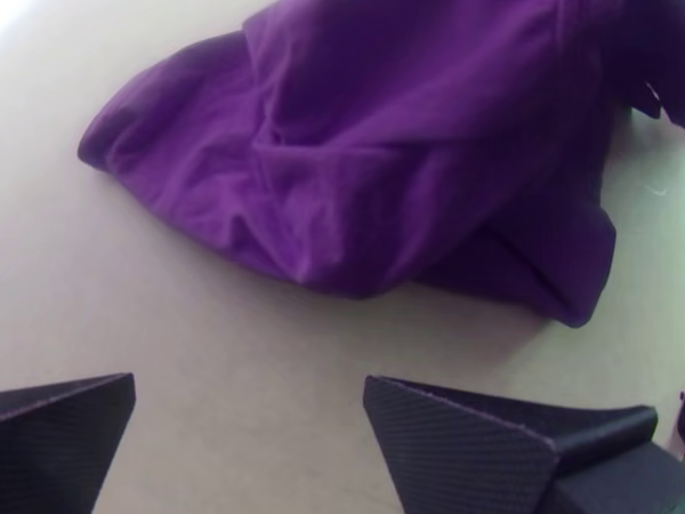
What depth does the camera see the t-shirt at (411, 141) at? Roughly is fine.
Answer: 13cm.
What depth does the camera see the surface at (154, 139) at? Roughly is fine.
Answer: 20cm.
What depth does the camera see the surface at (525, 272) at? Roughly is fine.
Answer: 19cm.
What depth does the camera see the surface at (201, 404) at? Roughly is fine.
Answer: 17cm.
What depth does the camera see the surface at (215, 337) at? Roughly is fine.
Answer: 18cm.
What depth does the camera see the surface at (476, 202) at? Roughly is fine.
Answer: 14cm.
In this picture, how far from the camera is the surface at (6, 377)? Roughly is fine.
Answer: 16cm.
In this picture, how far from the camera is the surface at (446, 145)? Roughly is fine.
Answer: 13cm.
